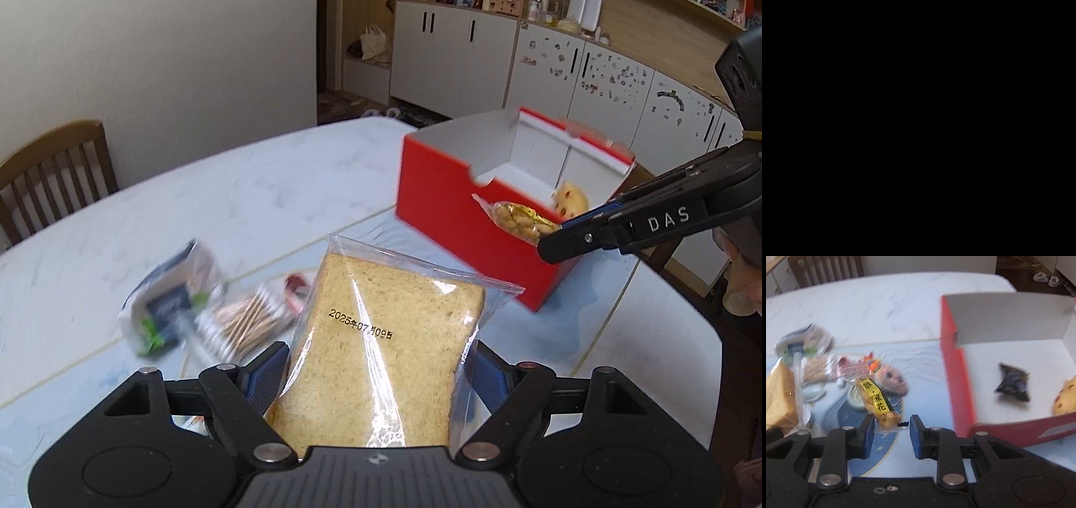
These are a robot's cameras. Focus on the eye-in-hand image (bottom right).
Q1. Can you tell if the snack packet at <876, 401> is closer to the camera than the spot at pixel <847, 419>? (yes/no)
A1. Yes

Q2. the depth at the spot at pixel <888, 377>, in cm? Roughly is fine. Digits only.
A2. 30

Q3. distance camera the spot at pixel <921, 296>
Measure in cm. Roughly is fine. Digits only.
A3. 48

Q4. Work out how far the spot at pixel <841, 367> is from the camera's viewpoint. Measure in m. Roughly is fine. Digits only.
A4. 0.32

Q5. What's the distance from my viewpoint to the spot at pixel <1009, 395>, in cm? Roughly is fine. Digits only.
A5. 31

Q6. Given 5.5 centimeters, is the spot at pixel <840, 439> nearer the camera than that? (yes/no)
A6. No

